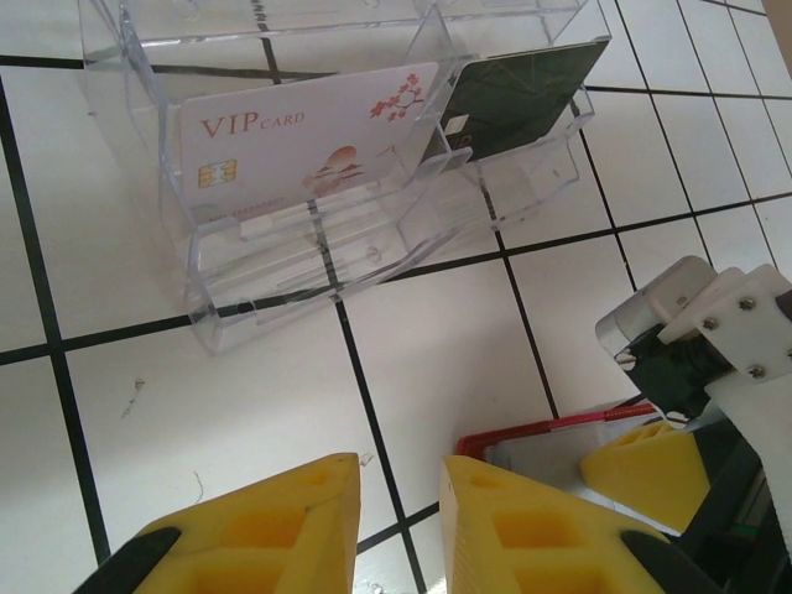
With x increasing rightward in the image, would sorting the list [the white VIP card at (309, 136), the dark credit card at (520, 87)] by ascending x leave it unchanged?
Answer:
Yes
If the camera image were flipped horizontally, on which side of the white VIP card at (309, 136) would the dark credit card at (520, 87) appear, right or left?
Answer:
Left
